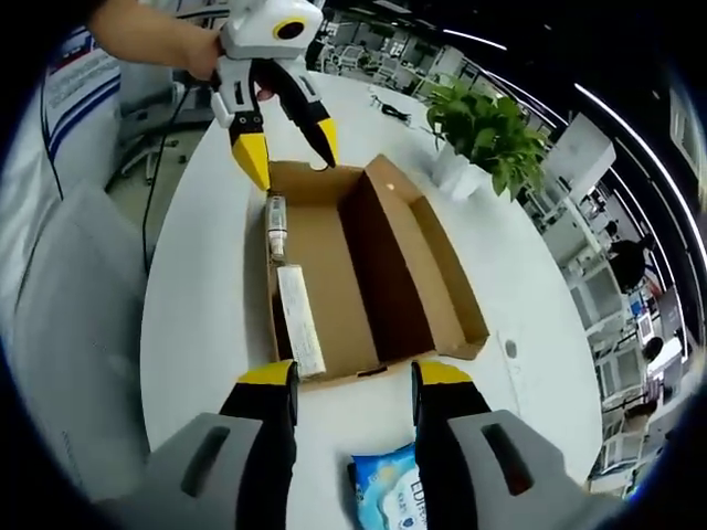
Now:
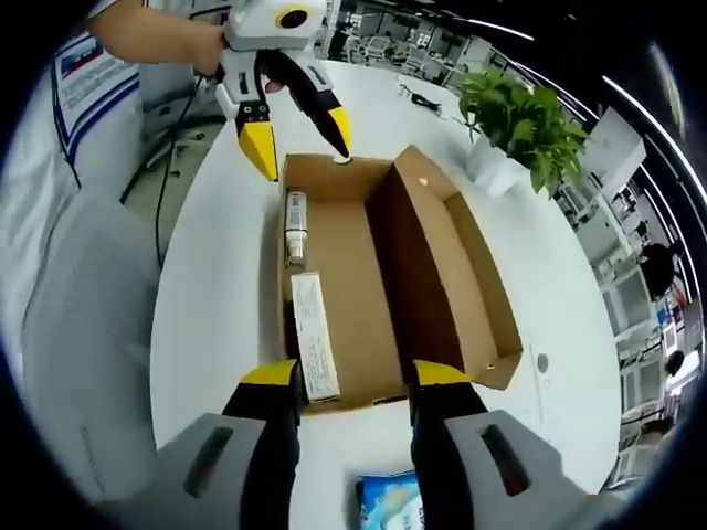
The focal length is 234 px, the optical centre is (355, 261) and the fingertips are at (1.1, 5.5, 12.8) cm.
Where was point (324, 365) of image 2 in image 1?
[311, 346]
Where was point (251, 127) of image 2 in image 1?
[246, 138]
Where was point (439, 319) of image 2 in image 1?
[409, 308]
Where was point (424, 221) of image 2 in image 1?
[393, 222]
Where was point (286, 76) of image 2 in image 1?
[277, 85]
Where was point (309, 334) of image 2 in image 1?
[296, 319]
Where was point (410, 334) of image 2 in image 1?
[382, 319]
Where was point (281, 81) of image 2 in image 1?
[271, 89]
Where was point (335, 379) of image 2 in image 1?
[320, 357]
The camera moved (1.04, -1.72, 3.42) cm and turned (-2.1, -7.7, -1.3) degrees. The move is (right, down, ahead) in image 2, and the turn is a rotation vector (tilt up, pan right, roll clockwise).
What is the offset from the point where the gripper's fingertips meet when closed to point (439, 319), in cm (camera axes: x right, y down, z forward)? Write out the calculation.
Same point in image 1: (409, 308)
Lens distortion: too large to triangulate
Depth by eye ≈ 21.9 cm
Right of the camera ≈ 8.4 cm
Down from the camera ≈ 5.9 cm
Offset = (right, down, depth) - fingertips = (8.4, 5.9, 21.9) - (1.1, 5.5, 12.8) = (7.3, 0.4, 9.1) cm
Between the fingers? no
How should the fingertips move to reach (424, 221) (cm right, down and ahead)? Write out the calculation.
Same point in image 1: (393, 222)
Lens distortion: too large to triangulate
Depth by eye ≈ 26.7 cm
Right of the camera ≈ 8.3 cm
Down from the camera ≈ -4.8 cm
Offset = (right, down, depth) - fingertips = (8.3, -4.8, 26.7) - (1.1, 5.5, 12.8) = (7.2, -10.3, 13.9) cm
Between the fingers? no
